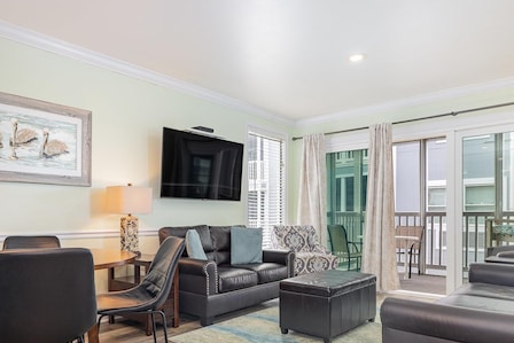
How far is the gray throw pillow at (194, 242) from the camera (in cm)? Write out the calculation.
Opposite edges: (188, 229), (199, 260)
True span: about 34.2 cm
Apparent span = sqrt((199 - 188)^2 + (260 - 229)^2) = 33 px
Focal length: about 380 px
Distance = focal length * true span / apparent span = 380 * 34.2 / 33 = 393.8 cm
